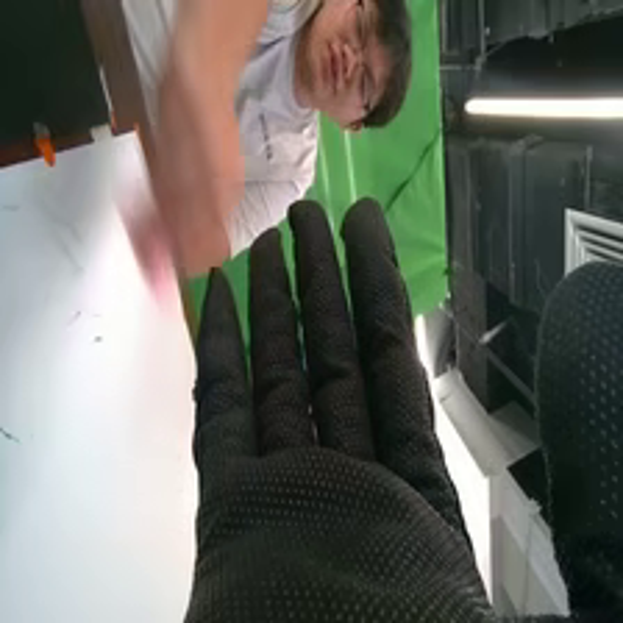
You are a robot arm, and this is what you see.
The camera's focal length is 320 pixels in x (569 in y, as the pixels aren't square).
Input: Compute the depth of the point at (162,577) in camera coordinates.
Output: I'd estimate 27.1 cm.
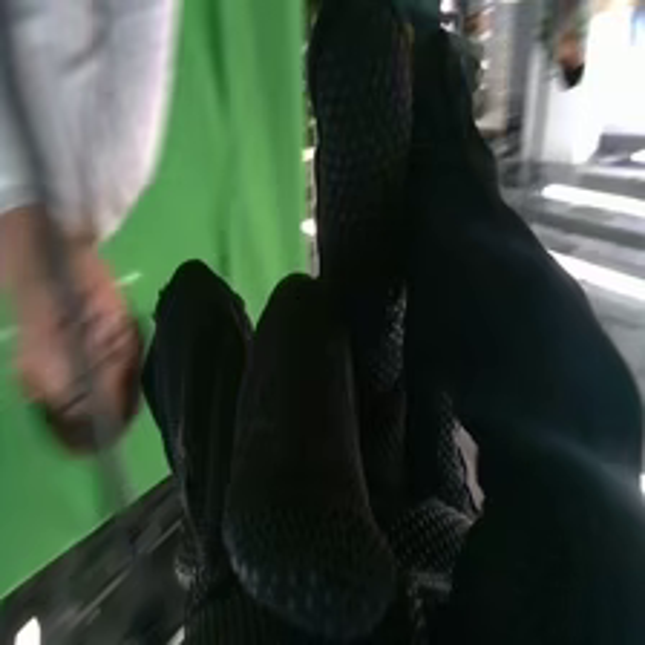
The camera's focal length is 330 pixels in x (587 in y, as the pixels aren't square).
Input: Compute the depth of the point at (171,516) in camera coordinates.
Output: I'd estimate 190.6 cm.
